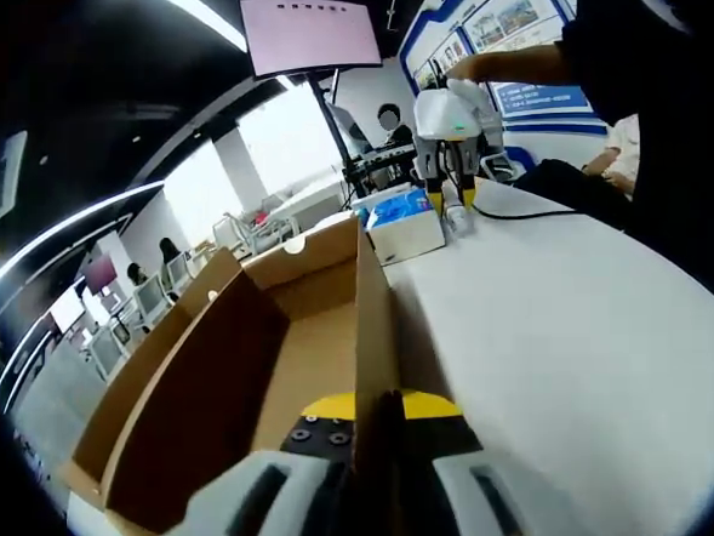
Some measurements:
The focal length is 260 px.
farther item, the spot at pixel (481, 263) vs the spot at pixel (582, 321): The spot at pixel (481, 263).
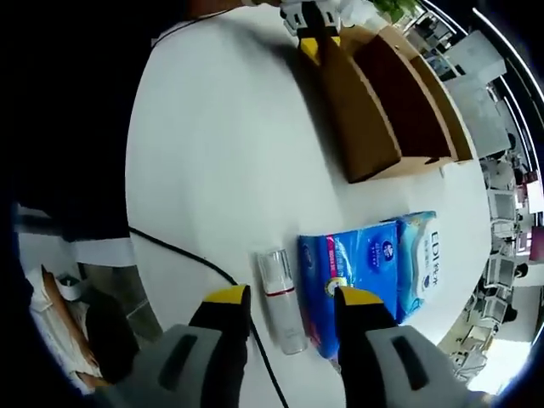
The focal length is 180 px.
farther item, the spot at pixel (242, 86) vs the spot at pixel (405, 183): The spot at pixel (405, 183).
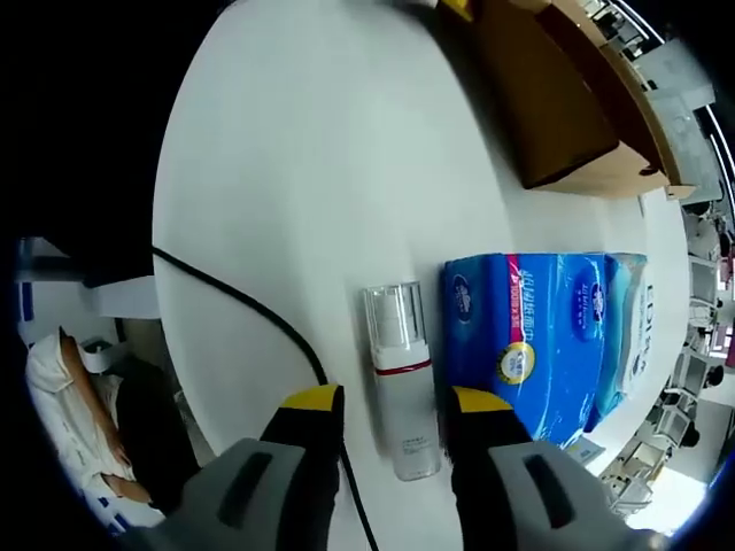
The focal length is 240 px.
farther item, the spot at pixel (539, 390) vs the spot at pixel (487, 168): The spot at pixel (487, 168).
